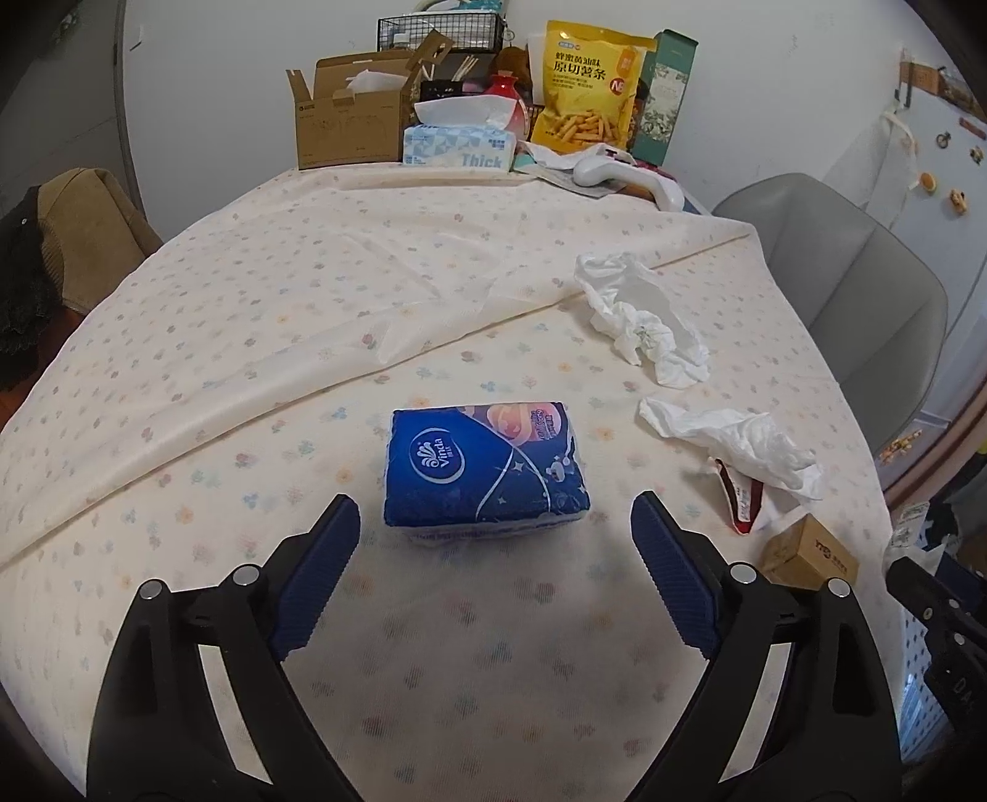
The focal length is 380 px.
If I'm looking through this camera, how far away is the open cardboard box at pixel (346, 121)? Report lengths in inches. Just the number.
15.8
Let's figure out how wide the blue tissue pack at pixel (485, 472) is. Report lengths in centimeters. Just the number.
7.3
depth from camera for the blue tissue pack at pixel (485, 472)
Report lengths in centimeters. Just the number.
13.4
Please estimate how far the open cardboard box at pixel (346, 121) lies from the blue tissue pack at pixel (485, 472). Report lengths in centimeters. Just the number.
53.1
